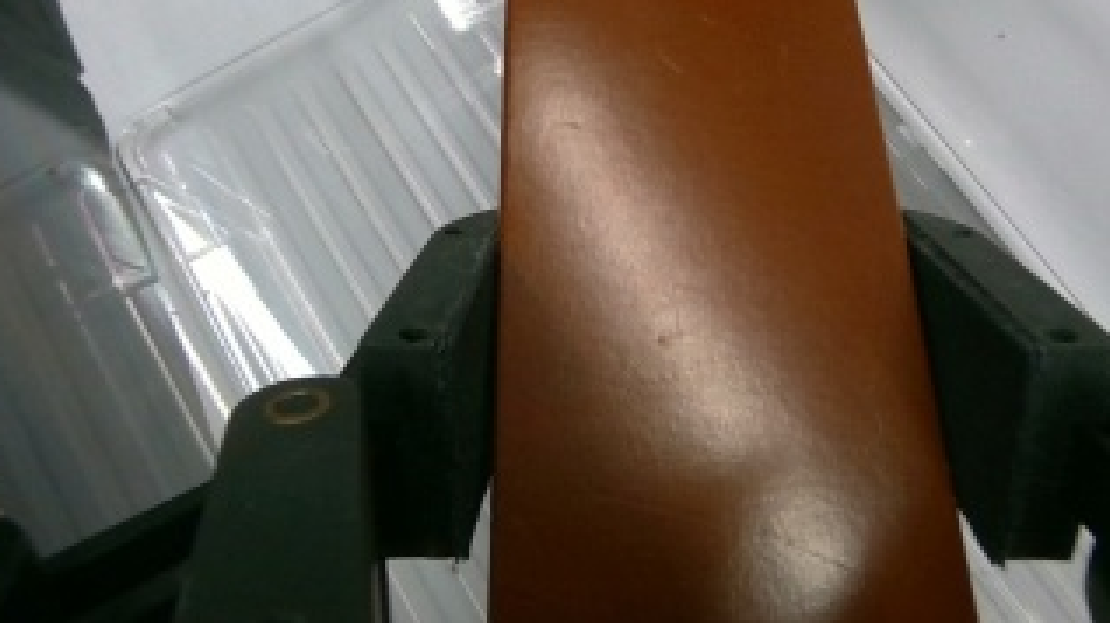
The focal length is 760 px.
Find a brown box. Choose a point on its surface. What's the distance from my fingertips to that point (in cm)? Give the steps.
Where the fingertips would meet: at (691, 275), depth ≈ 11.2 cm
Brown box: at (698, 257), depth ≈ 8.8 cm
Forward = object depth − fingertip depth = 8.8 − 11.2 = -2.4 cm
Right of the fingertips ≈ -0.1 cm
Down from the fingertips ≈ -0.4 cm
Total distance = √(forward² + right² + down²) = √((-2.4)² + (-0.1)² + (-0.4)²) = 2.4 cm
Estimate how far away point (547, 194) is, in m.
0.091
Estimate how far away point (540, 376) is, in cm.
8.0
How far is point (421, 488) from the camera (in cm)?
6.9
